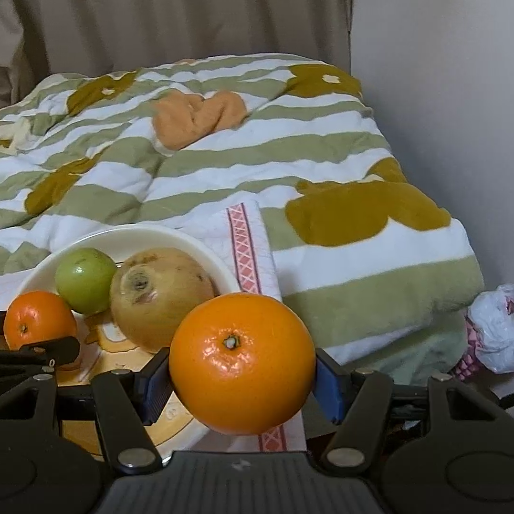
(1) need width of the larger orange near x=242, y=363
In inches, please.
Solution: 1.9 inches.
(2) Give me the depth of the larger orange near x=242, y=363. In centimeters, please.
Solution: 10.7 centimeters.
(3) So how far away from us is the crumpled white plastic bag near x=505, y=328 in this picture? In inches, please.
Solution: 19.3 inches.
